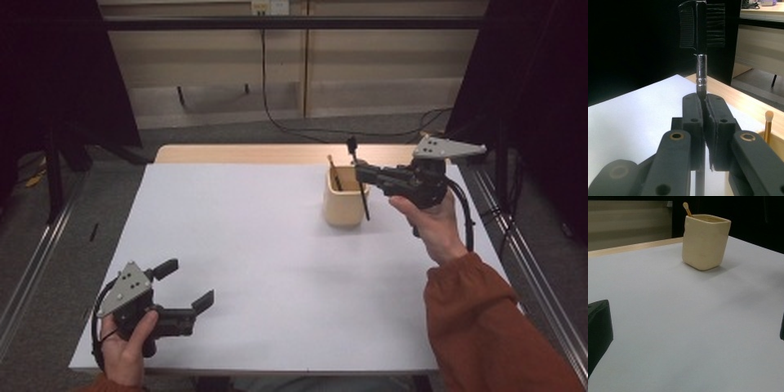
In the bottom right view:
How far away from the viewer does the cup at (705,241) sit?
37 cm.
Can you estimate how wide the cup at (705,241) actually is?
10 cm.
